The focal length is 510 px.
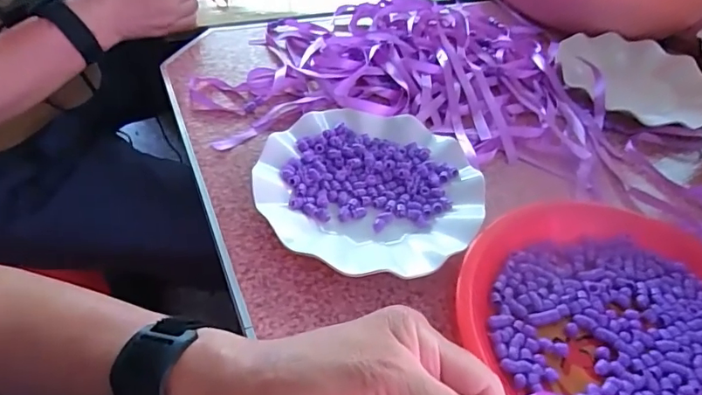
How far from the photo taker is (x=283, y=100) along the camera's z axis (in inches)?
20.04

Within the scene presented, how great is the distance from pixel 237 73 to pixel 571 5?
1.475 ft

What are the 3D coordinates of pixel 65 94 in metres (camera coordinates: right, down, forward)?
(-0.362, -0.130, 0.639)

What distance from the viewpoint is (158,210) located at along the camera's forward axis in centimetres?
64.6

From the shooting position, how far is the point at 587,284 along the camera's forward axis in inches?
14.70

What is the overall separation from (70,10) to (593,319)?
0.541 m

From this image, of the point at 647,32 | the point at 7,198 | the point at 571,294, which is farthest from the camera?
the point at 647,32

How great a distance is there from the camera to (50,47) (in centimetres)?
47.5

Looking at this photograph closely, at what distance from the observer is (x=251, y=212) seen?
39.8cm

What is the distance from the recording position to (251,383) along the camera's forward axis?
8.26 inches

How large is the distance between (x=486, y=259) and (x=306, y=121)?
0.658 ft

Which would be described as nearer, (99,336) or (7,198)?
(99,336)

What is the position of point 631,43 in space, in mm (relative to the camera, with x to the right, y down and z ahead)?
(365, -200, 656)

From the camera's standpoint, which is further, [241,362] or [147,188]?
[147,188]

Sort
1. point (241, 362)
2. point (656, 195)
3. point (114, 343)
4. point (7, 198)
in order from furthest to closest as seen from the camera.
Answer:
point (7, 198) → point (656, 195) → point (114, 343) → point (241, 362)

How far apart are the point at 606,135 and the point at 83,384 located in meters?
0.515

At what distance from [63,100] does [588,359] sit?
645mm

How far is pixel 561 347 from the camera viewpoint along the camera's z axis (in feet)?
1.096

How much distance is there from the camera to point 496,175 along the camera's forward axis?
46.9 centimetres

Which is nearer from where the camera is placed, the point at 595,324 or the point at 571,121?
the point at 595,324

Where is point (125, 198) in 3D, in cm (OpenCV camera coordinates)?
(-28.7, 0.2, 64.2)

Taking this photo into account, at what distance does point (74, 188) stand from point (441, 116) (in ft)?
1.483

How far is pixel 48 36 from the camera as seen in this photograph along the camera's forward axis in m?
0.478
